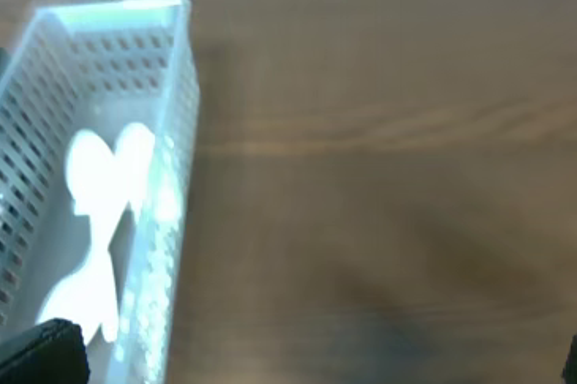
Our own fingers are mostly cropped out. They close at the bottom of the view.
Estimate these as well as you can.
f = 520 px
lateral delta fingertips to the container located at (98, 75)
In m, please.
left 0.191
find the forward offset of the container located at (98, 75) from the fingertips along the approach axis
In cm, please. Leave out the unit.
35.7
